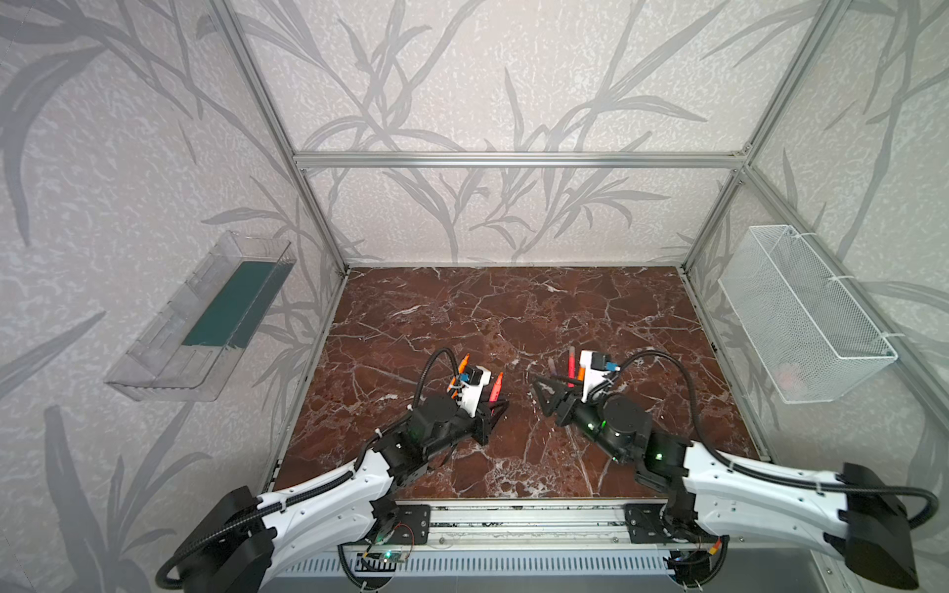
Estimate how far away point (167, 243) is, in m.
0.62
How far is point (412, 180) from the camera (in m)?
1.03
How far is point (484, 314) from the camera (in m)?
1.11
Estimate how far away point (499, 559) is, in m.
0.72
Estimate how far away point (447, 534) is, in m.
0.75
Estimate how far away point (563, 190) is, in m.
1.06
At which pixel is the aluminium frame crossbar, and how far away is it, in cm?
(468, 160), 97.5 cm
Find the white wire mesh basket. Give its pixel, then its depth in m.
(811, 336), 0.642 m
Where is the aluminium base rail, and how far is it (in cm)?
(645, 528), 74.5 cm
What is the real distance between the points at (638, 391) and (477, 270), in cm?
62.0
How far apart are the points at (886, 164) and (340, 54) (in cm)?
108.6
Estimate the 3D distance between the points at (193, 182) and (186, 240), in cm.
11.3
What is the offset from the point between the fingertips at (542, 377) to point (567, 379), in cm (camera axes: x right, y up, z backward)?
5.1, -0.5, 0.0
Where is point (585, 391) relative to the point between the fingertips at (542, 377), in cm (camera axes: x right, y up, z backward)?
6.6, -0.6, 8.5
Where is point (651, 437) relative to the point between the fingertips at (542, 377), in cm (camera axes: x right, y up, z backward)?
16.6, -7.2, 12.7
